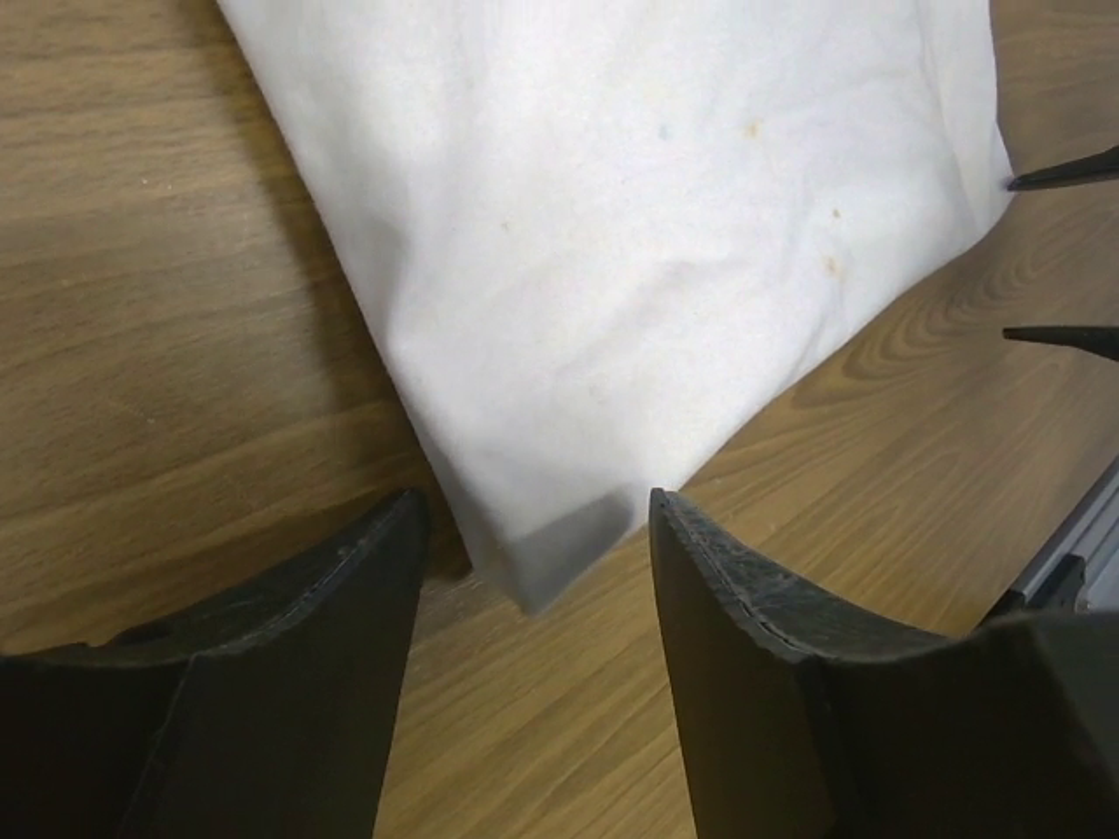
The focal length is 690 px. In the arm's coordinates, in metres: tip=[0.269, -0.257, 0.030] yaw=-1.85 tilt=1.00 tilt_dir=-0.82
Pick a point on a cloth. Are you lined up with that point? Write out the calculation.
Cloth: pixel (612, 219)
Where the gripper would land, going straight down: (537, 503)
Gap right in the picture ≈ 0.022 m
Gap up in the picture ≈ 0.064 m
Picture right, in the arm's axes = (cos(yaw), sin(yaw)) = (cos(-1.85), sin(-1.85)) = (-0.276, -0.961)
Picture up, in the arm's axes = (-sin(yaw), cos(yaw)) = (0.961, -0.276)
Move = gap right · picture right + gap up · picture up = 0.022 · (-0.276, -0.961) + 0.064 · (0.961, -0.276) = (0.055, -0.039) m
Goal = tip + move = (0.269, -0.257) + (0.055, -0.039) = (0.324, -0.296) m
Distance to move = √(0.055² + (-0.039)²) = 0.067 m
Lined up (within 0.02 m)? 0.067 ≥ 0.02, so no
